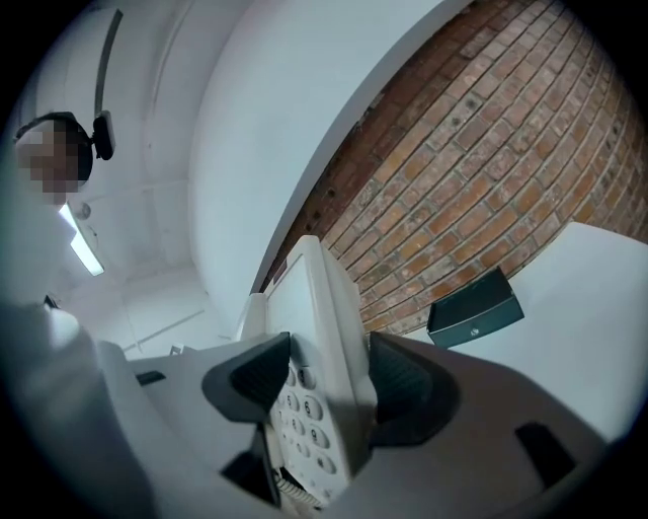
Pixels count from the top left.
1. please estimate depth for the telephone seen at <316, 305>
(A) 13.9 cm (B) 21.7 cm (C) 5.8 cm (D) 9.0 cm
D
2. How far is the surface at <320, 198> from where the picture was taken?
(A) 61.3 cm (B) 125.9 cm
A
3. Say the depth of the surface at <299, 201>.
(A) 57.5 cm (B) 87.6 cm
A
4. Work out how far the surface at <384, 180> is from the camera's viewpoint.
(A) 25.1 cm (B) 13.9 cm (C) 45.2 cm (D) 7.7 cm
C
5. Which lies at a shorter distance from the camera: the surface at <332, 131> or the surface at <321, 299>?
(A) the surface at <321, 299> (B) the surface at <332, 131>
A
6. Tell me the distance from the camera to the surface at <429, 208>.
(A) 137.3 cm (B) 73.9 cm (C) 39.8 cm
C
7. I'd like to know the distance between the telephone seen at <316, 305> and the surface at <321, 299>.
0.5 cm
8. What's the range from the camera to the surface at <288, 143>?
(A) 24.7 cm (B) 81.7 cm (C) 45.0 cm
C
